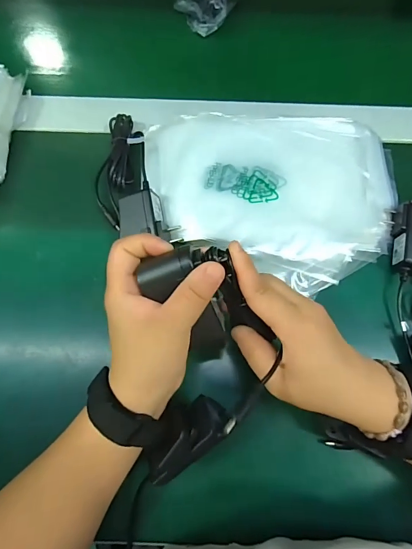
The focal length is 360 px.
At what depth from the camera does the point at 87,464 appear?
266 millimetres

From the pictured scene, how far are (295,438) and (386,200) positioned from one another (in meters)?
0.256

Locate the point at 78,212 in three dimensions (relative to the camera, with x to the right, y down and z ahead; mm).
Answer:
(-189, -95, 537)

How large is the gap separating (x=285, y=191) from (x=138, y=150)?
6.46 inches

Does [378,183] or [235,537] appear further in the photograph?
[378,183]

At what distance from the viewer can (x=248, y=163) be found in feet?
1.213

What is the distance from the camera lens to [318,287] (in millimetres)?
351

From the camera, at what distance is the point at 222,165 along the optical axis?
1.212ft

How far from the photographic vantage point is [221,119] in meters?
0.384

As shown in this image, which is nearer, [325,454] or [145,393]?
[145,393]

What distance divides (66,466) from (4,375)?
0.416 ft

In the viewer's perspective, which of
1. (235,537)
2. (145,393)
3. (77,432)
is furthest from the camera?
(235,537)

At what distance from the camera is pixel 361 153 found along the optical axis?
380mm

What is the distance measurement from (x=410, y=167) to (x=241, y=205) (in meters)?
0.260

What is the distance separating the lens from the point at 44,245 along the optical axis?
1.644ft

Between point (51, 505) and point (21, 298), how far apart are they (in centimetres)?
28.3

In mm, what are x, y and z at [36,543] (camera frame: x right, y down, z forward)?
(-113, 179, 249)

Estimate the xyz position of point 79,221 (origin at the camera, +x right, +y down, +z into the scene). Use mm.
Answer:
(-188, -81, 539)

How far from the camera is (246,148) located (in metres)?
0.373

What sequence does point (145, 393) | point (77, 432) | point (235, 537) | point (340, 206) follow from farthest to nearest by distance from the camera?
point (340, 206) > point (235, 537) > point (77, 432) > point (145, 393)

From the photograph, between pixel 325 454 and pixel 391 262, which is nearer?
pixel 325 454

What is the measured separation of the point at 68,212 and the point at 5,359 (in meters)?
0.249

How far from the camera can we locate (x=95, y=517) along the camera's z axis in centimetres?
27.1
